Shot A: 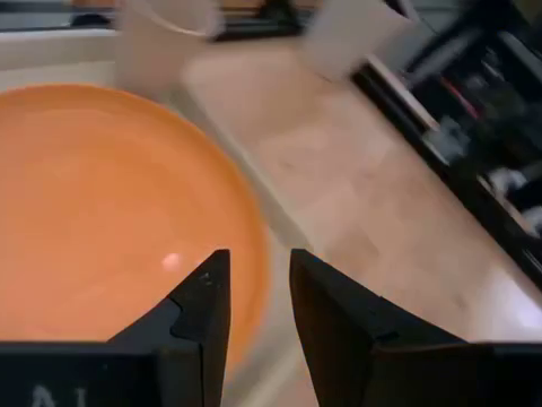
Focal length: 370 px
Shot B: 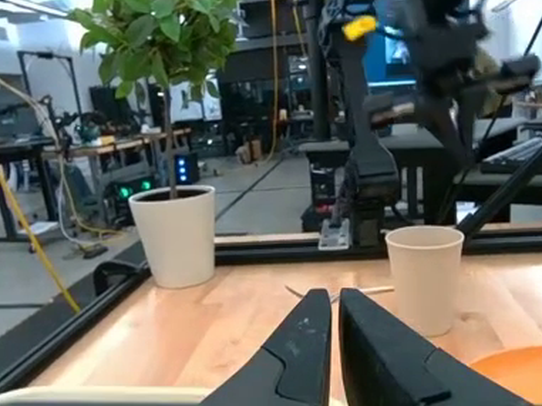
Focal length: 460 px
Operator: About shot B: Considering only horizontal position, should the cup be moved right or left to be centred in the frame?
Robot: left
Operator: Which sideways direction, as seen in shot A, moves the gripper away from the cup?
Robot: right
